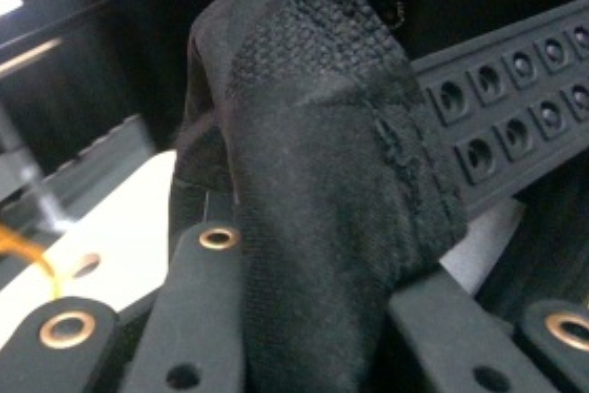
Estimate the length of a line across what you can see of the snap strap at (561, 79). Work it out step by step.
Actual size: about 2.9 cm
Edges: (537, 15), (587, 145)
Size in the image = sqrt((587 - 537)^2 + (145 - 15)^2) = 139 px
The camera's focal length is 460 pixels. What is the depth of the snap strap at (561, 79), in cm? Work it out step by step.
Distance = focal length * actual size / size in the image = 460 * 2.9 / 139 = 9.6 cm
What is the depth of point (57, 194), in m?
2.182
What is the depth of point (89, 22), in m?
1.352
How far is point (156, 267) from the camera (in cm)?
48.0
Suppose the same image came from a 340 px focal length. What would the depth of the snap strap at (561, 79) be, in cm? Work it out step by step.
Distance = focal length * actual size / size in the image = 340 * 2.9 / 139 = 7.1 cm
